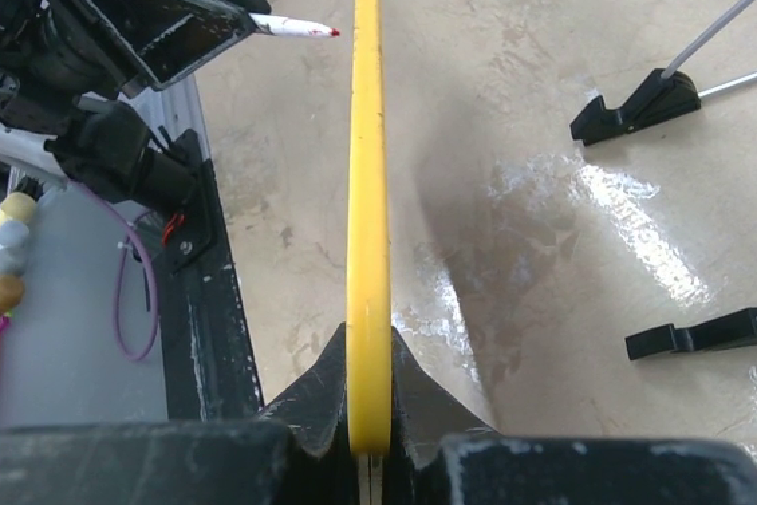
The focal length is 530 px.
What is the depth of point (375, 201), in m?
0.09
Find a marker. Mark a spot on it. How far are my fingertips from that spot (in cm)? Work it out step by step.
Where the fingertips would meet: at (371, 335), depth ~ 14.9 cm
Marker: at (296, 26), depth ~ 27.7 cm
Ahead = object depth - fingertip depth = 27.7 - 14.9 = 12.8 cm
Right of the fingertips ~ -4.1 cm
Down from the fingertips ~ -14.8 cm
Straight-line distance = sqrt(ahead**2 + right**2 + down**2) = sqrt(12.8**2 + (-4.1)**2 + (-14.8)**2) = 20.0 cm
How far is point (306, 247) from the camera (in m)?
0.48
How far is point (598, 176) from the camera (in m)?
0.34
